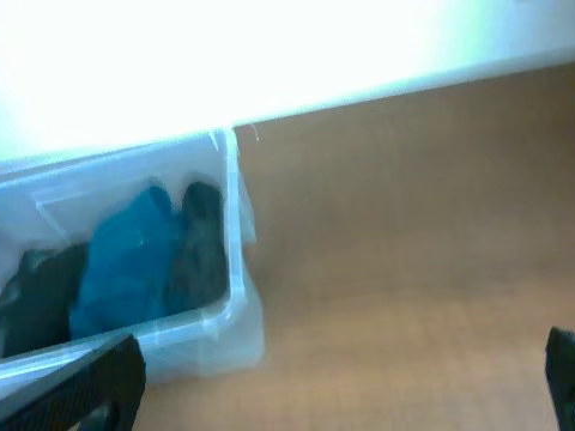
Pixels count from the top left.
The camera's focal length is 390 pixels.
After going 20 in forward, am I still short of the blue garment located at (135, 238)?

no

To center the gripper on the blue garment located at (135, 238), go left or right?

left

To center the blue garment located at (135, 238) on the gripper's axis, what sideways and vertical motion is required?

left by 9.3 in / down by 5.9 in

